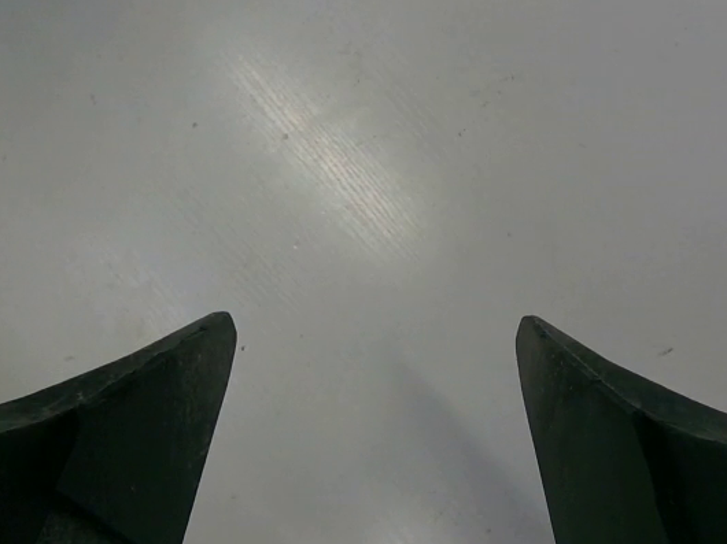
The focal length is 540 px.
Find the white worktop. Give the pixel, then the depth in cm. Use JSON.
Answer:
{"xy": [382, 140], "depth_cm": 34.3}

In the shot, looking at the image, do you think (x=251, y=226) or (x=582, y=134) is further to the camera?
(x=251, y=226)

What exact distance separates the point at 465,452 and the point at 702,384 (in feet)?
0.481

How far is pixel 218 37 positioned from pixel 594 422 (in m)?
0.357

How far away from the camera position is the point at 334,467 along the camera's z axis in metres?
0.343

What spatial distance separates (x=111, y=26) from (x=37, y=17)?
0.058 m

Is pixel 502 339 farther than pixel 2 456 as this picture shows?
Yes

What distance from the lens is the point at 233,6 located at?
0.362 meters

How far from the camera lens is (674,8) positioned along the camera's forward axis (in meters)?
0.315

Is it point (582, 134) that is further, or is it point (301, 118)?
point (301, 118)

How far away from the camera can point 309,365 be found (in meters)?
0.347

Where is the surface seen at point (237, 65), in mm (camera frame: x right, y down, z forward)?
(-84, -139, 361)

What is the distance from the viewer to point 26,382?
38.0cm

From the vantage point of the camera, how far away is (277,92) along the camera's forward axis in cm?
35.6

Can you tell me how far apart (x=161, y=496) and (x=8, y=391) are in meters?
0.342

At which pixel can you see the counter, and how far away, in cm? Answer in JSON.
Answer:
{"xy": [382, 99], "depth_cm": 34.4}

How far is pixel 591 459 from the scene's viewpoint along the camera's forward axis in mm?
91

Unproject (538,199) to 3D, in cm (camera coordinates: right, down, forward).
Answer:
(10.8, -4.5, 32.6)

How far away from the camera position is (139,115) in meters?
0.372
